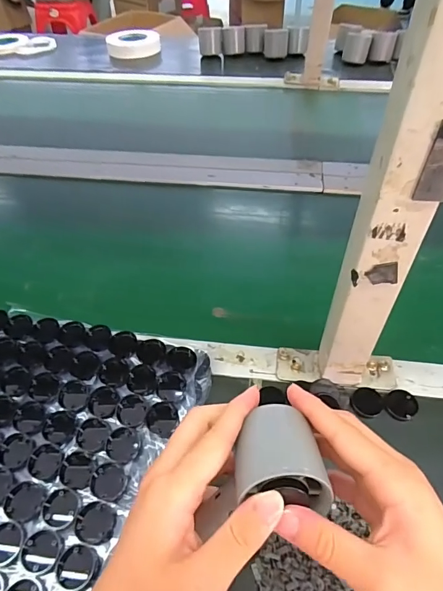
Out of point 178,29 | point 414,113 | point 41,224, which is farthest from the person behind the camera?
point 178,29

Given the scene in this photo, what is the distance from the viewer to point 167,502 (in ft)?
0.746

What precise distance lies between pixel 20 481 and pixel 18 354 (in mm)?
130

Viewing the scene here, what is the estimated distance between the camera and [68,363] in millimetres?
419

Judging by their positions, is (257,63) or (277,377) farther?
(257,63)

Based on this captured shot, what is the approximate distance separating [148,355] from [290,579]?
0.744 feet

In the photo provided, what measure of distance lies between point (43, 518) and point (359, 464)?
0.260 m

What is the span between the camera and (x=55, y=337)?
439 millimetres

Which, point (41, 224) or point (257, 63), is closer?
point (41, 224)

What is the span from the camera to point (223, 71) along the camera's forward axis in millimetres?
1015

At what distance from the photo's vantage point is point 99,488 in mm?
345

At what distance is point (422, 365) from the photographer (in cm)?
42.9

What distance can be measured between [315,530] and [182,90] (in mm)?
999

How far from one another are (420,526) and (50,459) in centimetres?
29.9

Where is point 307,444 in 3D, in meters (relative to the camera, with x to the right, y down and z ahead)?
(0.056, 0.096, 0.260)

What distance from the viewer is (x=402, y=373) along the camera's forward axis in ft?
1.390

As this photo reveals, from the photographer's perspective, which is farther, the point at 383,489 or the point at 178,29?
the point at 178,29

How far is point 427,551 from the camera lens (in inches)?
8.56

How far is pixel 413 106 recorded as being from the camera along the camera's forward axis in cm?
21.0

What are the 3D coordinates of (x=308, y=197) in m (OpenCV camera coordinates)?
(0.132, -0.148, 0.611)

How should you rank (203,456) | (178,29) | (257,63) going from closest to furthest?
(203,456)
(257,63)
(178,29)

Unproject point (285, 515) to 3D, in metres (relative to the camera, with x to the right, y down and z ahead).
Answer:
(0.038, 0.129, 0.238)

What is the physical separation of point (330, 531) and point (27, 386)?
312mm
